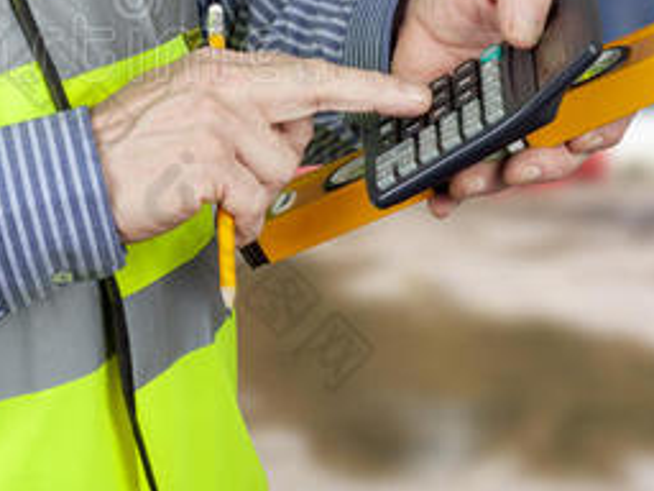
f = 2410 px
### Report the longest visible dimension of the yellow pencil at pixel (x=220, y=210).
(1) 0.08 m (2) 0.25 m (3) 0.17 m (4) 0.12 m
(3) 0.17 m

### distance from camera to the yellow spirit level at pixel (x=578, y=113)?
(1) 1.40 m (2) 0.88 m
(1) 1.40 m

